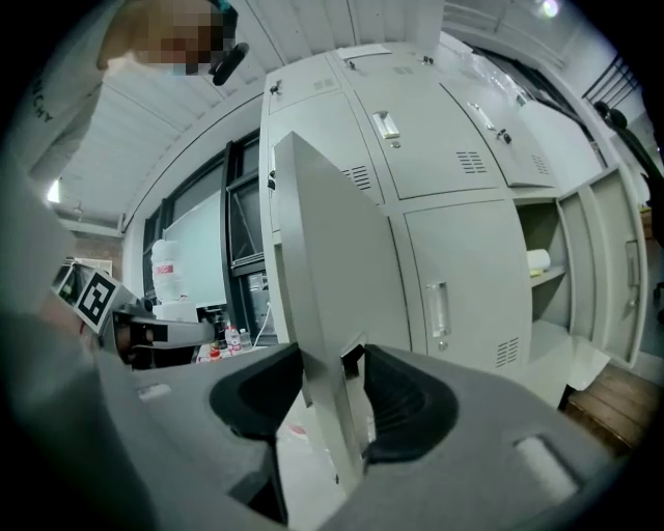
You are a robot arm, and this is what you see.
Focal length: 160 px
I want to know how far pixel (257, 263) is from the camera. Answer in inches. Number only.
47.7
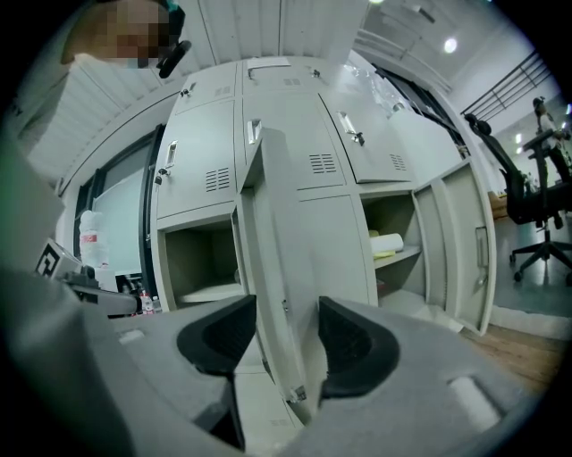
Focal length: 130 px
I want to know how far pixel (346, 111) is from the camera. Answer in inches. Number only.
15.1
